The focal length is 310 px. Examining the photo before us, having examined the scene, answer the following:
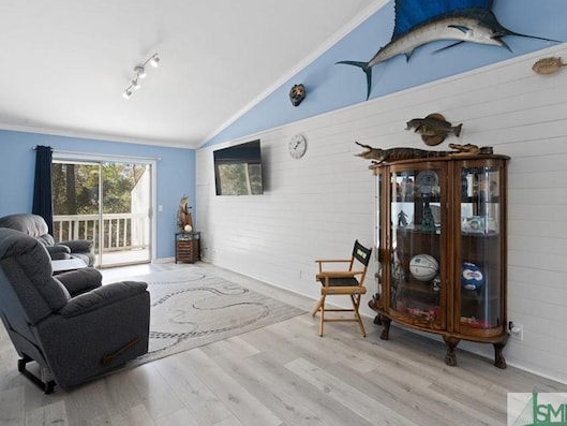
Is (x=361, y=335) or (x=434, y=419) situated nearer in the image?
(x=434, y=419)

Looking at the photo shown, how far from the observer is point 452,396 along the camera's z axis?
6.94 feet

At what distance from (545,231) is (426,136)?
119 centimetres

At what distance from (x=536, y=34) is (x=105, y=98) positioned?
4.87 m

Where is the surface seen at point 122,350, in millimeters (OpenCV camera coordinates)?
(-1190, 1012, 2291)

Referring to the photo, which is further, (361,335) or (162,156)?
(162,156)

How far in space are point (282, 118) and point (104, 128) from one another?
3211mm

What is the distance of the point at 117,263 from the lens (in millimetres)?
6118

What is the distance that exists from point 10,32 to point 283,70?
301 cm

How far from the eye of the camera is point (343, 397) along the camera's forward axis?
82.2 inches

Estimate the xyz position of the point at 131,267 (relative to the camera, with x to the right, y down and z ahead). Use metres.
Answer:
(-2.94, 1.05, 5.97)

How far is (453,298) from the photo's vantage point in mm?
2490

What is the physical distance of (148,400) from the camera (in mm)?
2011

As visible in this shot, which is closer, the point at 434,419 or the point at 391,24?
the point at 434,419

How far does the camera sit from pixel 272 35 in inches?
143

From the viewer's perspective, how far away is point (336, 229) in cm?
383

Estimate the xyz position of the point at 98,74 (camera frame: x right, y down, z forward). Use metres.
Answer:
(-2.32, -1.73, 3.82)

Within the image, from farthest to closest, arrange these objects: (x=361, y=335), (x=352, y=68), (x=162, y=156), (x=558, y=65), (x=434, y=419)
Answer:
1. (x=162, y=156)
2. (x=352, y=68)
3. (x=361, y=335)
4. (x=558, y=65)
5. (x=434, y=419)

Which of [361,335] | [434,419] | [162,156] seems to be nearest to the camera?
[434,419]

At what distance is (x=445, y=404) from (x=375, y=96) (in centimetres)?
285

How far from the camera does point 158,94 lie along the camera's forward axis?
451 centimetres

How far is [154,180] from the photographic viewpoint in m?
6.35

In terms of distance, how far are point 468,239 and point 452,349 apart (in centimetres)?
87
